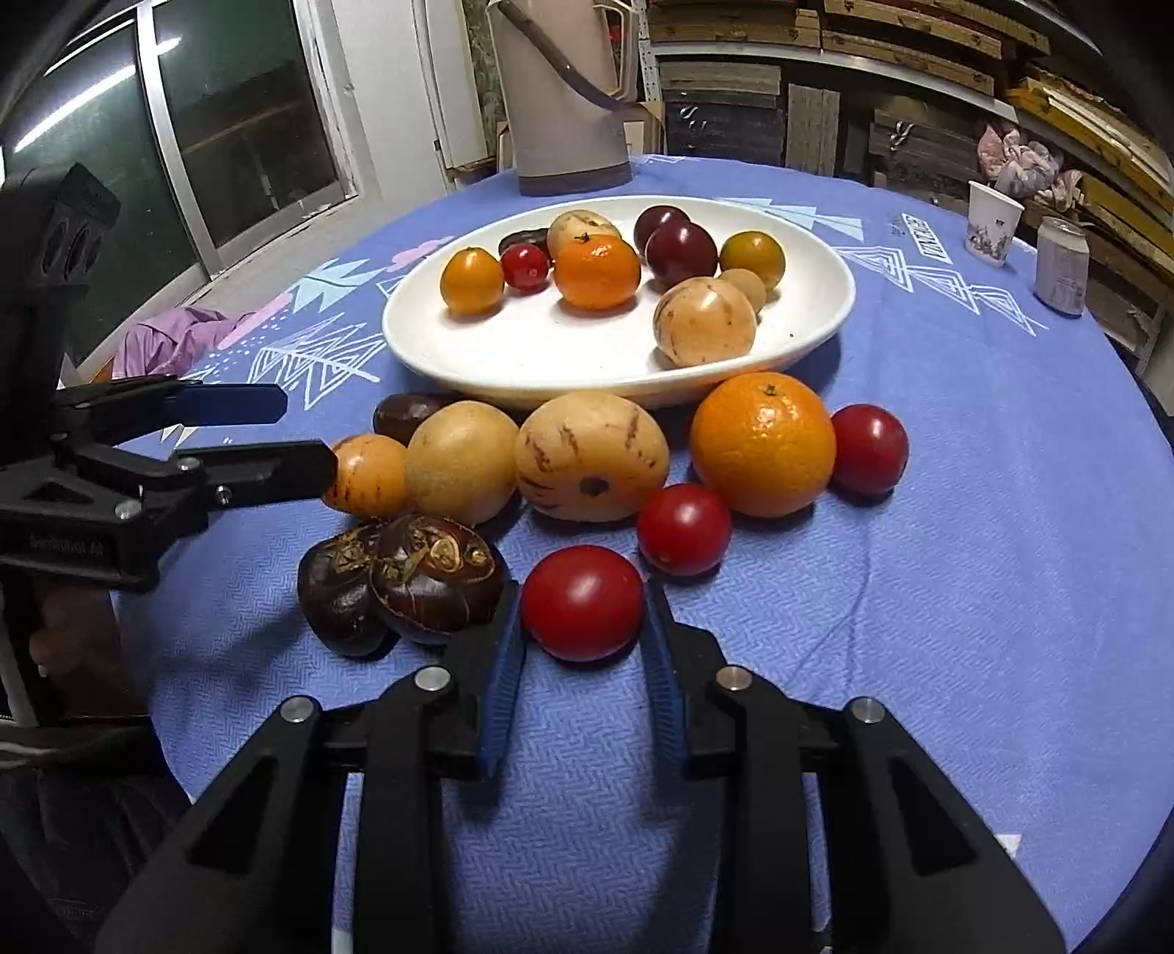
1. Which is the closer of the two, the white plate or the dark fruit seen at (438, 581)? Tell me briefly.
It looks like the dark fruit is nearer.
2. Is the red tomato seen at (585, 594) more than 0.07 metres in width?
No
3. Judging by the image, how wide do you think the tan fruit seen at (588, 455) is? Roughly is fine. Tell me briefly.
0.04 metres
